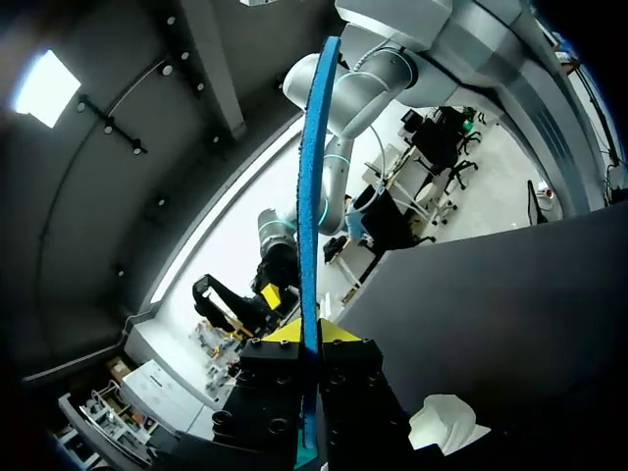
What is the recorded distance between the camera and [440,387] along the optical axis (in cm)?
23.2

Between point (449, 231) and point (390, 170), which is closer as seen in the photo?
point (449, 231)

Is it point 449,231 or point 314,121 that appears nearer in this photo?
point 314,121

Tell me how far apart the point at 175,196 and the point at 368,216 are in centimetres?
291.6

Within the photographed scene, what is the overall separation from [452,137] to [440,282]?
330.1 centimetres

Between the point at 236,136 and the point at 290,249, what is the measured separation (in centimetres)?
303.4

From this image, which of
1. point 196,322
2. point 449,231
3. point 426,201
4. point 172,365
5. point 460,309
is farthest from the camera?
point 196,322

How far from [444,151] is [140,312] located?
5.327 meters

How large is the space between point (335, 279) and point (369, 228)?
4.605 feet

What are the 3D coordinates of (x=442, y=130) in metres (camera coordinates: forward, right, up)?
(2.042, 1.711, 1.438)

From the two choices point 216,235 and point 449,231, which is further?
point 216,235

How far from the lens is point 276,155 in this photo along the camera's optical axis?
11.107 ft

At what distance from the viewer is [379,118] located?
11.731 feet

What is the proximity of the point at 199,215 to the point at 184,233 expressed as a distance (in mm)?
366

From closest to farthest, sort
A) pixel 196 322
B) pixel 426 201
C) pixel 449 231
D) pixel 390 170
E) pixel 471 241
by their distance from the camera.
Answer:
pixel 471 241, pixel 449 231, pixel 426 201, pixel 196 322, pixel 390 170

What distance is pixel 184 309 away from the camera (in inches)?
116.32

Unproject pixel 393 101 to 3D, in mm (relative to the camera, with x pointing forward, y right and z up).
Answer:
(3684, 1883, 3176)

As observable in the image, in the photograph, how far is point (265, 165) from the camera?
10.995 feet

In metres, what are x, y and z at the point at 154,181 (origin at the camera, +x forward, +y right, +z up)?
(2.177, -2.172, 0.824)

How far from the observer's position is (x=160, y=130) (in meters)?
1.694

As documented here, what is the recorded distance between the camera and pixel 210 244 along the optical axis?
123.16 inches

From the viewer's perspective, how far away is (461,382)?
0.201 m

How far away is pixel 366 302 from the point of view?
0.793 m
